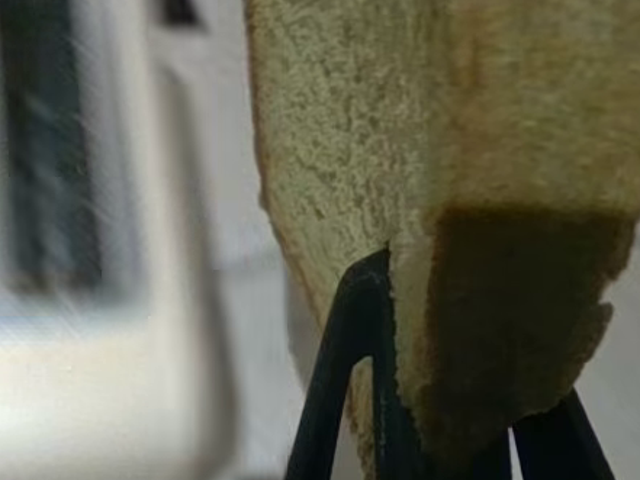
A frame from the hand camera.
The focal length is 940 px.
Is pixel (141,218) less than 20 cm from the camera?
No.
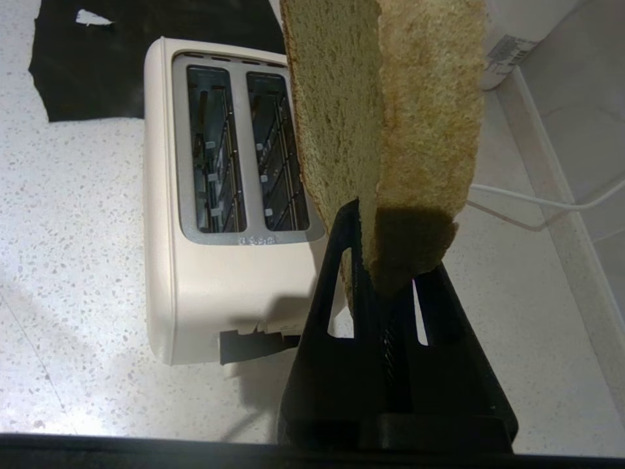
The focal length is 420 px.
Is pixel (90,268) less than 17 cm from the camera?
No.
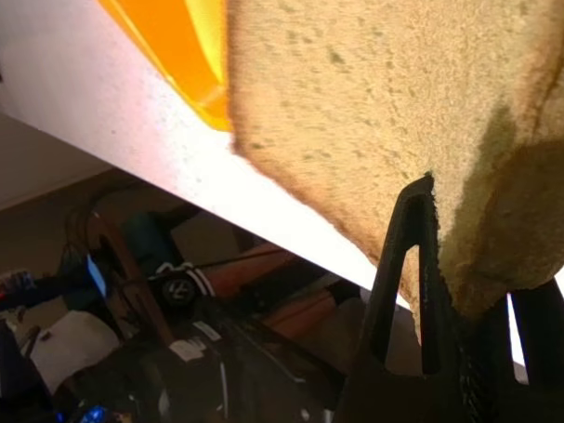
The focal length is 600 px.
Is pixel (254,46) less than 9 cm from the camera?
No.
